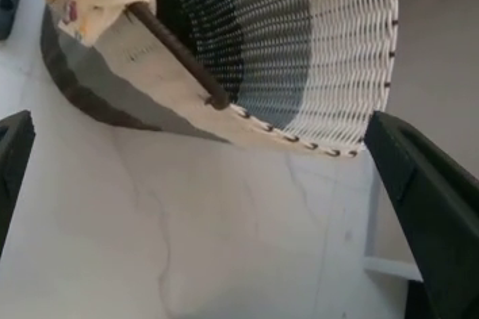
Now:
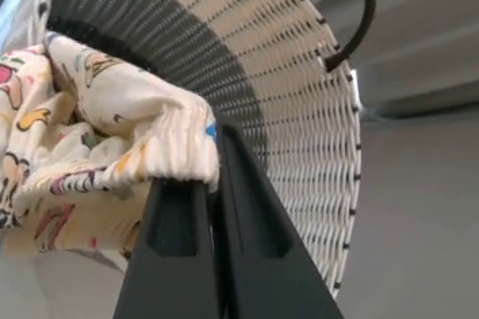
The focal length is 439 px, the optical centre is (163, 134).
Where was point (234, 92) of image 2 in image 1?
out of view
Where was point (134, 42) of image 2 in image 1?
out of view
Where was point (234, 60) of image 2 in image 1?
out of view
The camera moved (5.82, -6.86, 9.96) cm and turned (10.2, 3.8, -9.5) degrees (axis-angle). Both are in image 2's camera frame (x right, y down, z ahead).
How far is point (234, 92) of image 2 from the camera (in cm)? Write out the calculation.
Same point in image 1: out of view, so can't triangulate
Depth by eye ≈ 71.4 cm
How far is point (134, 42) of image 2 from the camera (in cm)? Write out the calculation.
Same point in image 1: out of view, so can't triangulate
Depth by eye ≈ 69.7 cm
